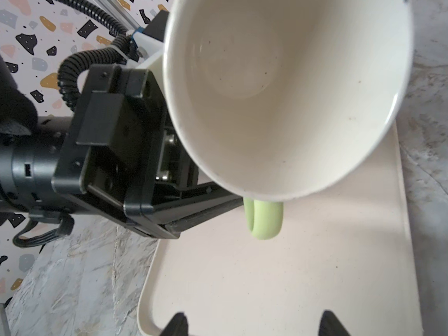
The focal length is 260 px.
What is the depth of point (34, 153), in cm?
13.8
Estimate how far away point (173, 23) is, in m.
0.065
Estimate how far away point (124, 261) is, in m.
0.372
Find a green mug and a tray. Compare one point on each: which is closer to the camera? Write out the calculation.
Green mug: pixel (263, 212), depth ≈ 11.4 cm
Tray: pixel (252, 290), depth ≈ 22.8 cm
Comparison: 11.4 < 22.8
Answer: green mug
